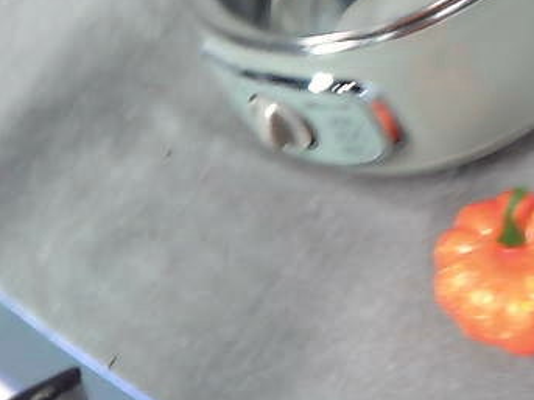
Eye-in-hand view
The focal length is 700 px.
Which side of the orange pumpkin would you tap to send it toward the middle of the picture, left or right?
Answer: right
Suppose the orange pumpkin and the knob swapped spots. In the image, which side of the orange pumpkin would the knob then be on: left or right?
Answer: right
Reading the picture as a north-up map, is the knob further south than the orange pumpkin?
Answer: no
